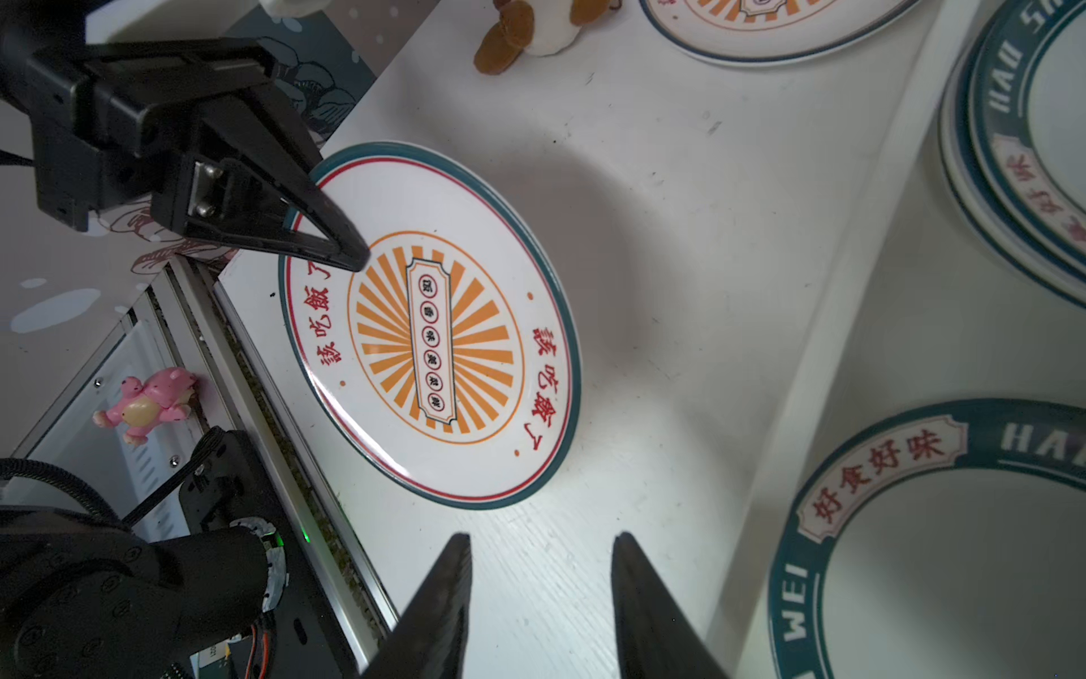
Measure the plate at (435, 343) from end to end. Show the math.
Actual size ≈ 17.5 cm
Endpoints: (345, 149), (516, 501)
Apparent size = √((516 − 345)² + (501 − 149)²) = 391 px
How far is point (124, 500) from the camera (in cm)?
33.3
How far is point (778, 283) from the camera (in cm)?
20.7
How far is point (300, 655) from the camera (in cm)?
24.2
